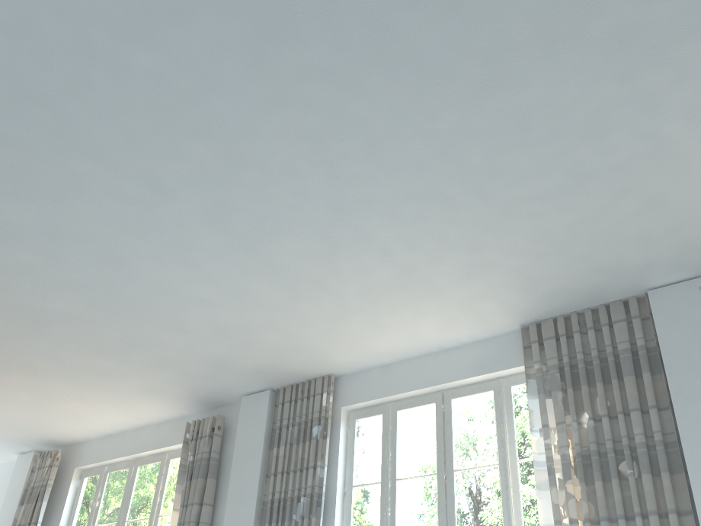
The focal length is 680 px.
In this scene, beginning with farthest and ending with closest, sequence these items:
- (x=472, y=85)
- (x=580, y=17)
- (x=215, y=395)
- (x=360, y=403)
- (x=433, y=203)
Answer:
(x=215, y=395)
(x=360, y=403)
(x=433, y=203)
(x=472, y=85)
(x=580, y=17)

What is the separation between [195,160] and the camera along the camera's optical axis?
3979 mm

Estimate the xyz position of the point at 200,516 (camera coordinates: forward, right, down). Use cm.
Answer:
(632, -142, 239)

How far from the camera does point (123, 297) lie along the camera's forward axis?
5327mm

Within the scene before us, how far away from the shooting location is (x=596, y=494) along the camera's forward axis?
445 cm

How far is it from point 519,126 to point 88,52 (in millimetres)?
2234

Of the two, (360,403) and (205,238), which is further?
(360,403)

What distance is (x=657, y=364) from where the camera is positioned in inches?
183

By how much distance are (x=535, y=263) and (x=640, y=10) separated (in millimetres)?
1990

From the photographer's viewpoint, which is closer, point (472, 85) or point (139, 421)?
point (472, 85)

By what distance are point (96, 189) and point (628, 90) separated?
3123mm

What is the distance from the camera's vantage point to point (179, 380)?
660 centimetres

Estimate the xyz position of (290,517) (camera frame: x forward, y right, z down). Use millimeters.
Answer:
(5770, -515, 2196)

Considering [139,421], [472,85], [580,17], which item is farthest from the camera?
[139,421]

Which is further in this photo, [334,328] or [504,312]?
[334,328]

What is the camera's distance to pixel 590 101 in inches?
136

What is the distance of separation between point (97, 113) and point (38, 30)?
0.53m

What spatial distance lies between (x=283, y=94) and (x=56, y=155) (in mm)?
1485

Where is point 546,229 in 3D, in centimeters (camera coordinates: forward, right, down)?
(435, 126, -21)

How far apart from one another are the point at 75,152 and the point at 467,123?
2.26m

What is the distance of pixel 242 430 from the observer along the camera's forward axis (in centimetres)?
658

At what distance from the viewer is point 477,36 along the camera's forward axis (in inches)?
125

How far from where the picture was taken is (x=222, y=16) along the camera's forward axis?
3.16 meters
